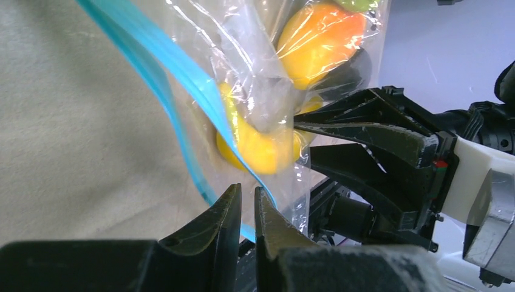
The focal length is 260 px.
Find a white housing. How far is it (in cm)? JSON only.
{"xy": [480, 167], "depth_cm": 15.5}
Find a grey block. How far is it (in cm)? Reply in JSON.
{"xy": [489, 213], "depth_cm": 13.0}
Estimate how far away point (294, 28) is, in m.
0.208
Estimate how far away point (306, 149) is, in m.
0.246
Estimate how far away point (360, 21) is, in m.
0.217
